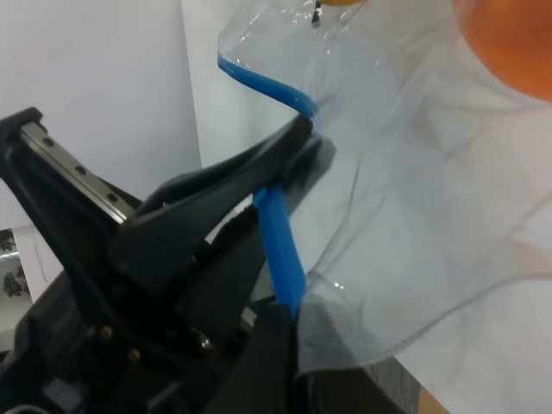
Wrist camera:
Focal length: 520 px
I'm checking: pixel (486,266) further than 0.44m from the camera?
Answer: No.
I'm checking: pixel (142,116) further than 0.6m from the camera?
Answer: Yes.
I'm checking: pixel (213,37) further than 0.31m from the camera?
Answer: Yes.
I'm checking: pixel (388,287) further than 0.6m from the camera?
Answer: No.
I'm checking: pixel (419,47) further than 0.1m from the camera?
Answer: Yes.
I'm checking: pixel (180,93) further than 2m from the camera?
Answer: No.
